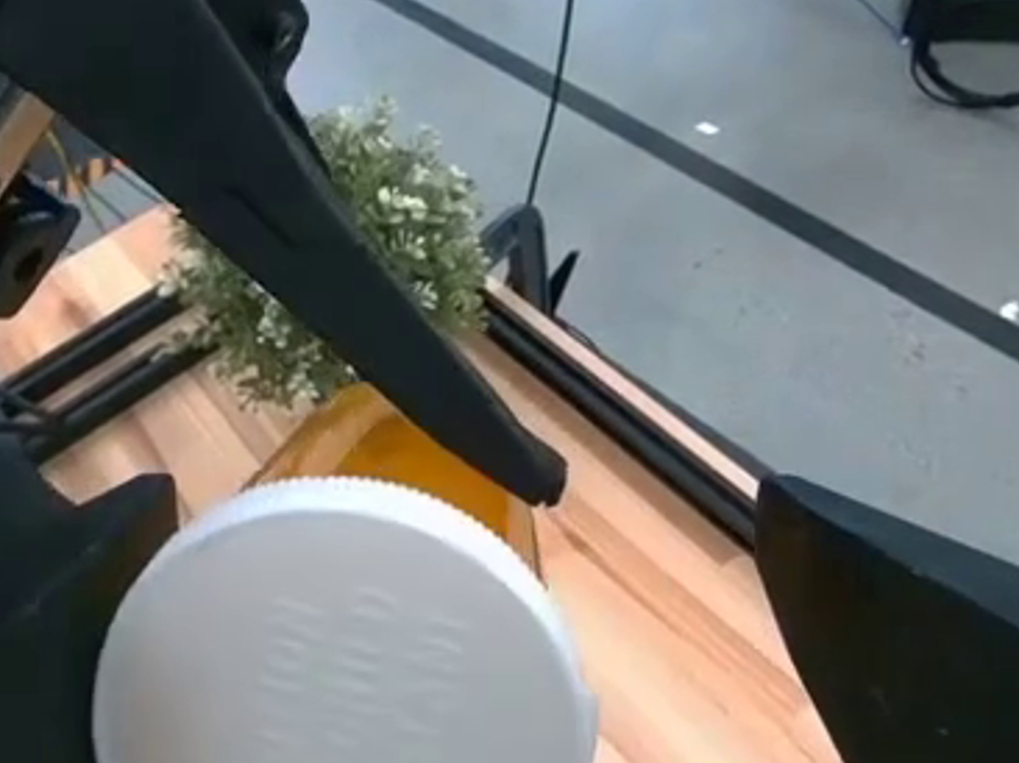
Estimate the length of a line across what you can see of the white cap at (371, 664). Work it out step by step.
Actual span ≈ 4.4 cm
Opposite edges: (101, 664), (577, 664)
Span in the image = 577 − 101 = 476 px
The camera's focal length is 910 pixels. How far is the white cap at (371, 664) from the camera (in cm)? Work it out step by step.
Distance from the camera = focal length × actual span ÷ span in the image = 910 × 4.4 ÷ 476 = 8.4 cm
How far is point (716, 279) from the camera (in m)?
1.741
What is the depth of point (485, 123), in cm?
216.1
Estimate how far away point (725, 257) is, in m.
1.773
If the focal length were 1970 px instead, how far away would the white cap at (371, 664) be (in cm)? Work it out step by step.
Distance from the camera = focal length × actual span ÷ span in the image = 1970 × 4.4 ÷ 476 = 18.2 cm
